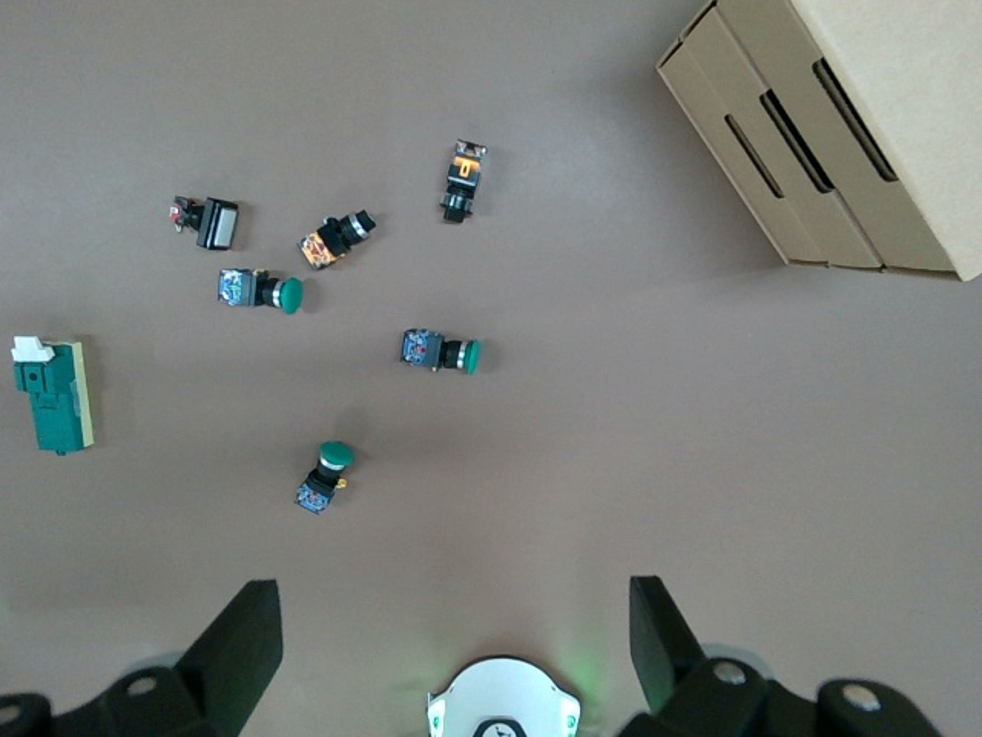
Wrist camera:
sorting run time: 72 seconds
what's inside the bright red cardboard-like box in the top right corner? the box in the top right is beige, not red, and its contents can't be seen.
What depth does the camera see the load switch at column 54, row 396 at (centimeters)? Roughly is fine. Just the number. 63
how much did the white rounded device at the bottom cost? i can't tell its price from the photo.
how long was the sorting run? the sorting run was 72 seconds long.
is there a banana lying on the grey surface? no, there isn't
